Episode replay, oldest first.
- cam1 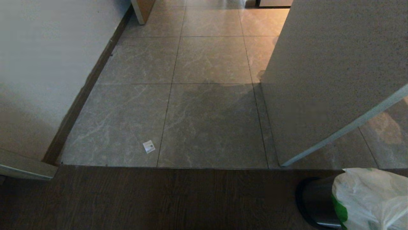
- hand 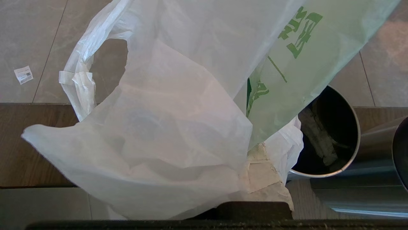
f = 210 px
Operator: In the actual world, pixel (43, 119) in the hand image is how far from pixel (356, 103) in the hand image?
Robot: The segment joining pixel (43, 119) in the hand image and pixel (356, 103) in the hand image has a length of 109.9 centimetres.
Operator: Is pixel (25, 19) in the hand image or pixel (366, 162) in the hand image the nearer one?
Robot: Between pixel (25, 19) in the hand image and pixel (366, 162) in the hand image, the one more in the foreground is pixel (366, 162) in the hand image.
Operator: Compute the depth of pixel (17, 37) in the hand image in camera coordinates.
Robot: The camera is separated from pixel (17, 37) in the hand image by 84.1 centimetres.
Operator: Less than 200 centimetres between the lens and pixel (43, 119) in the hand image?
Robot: Yes.
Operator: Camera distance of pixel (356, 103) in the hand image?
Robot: The range from the camera to pixel (356, 103) in the hand image is 71.4 centimetres.
